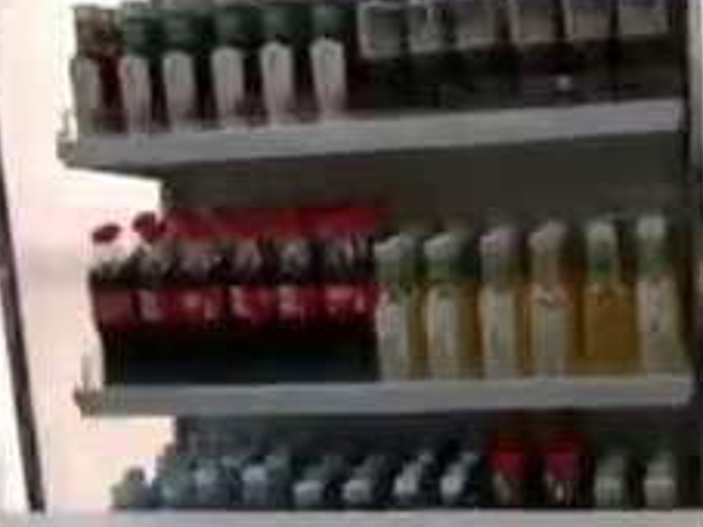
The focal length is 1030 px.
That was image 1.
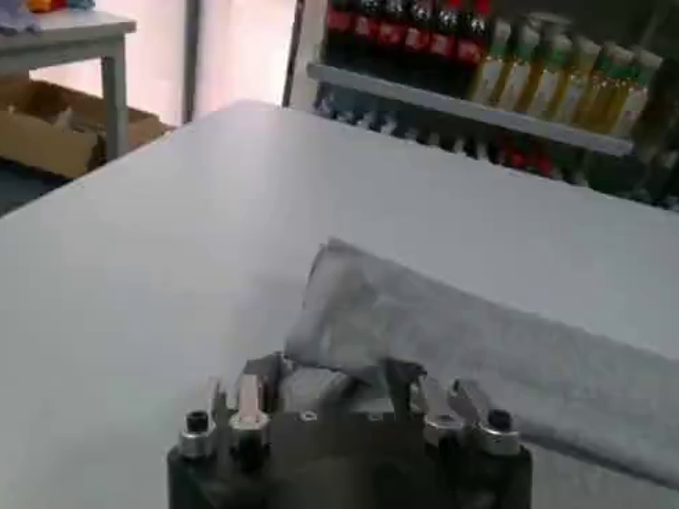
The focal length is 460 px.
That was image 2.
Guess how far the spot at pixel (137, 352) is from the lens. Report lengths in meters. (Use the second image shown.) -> 0.22 metres.
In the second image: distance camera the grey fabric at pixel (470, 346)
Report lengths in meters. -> 0.27 metres.
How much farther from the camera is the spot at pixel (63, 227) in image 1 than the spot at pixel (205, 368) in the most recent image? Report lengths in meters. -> 2.09 metres.
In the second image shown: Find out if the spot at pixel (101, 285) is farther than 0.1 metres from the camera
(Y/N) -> Y.
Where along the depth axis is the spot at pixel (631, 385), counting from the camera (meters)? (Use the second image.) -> 0.27 metres.
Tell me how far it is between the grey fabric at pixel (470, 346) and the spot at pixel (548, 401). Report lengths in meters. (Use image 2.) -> 0.05 metres.
